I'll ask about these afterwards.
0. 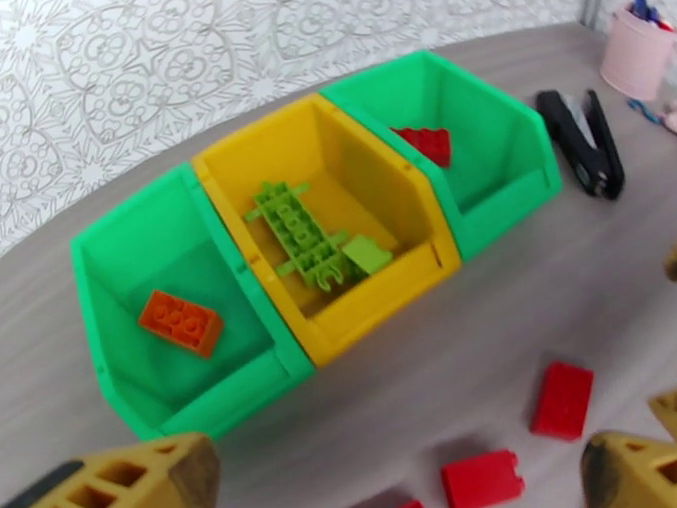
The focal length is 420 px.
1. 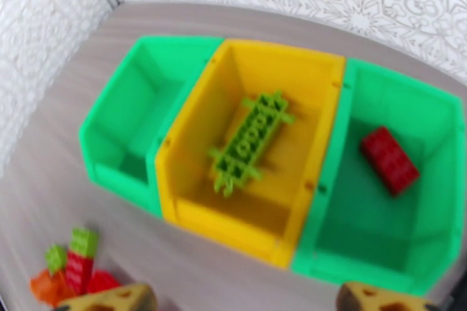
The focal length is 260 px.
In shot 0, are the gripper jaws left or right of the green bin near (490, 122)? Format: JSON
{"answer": "left"}
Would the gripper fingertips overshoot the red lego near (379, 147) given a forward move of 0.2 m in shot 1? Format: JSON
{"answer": true}
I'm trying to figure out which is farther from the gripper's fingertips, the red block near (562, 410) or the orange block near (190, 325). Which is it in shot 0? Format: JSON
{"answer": "orange block"}
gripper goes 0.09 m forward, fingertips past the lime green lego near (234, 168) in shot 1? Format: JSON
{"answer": false}
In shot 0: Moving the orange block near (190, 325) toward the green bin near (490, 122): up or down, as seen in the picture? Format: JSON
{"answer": "up"}
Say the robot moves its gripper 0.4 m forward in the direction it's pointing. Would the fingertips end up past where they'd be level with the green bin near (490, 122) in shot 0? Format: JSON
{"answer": true}
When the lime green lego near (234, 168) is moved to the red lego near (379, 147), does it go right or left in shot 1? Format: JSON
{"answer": "right"}
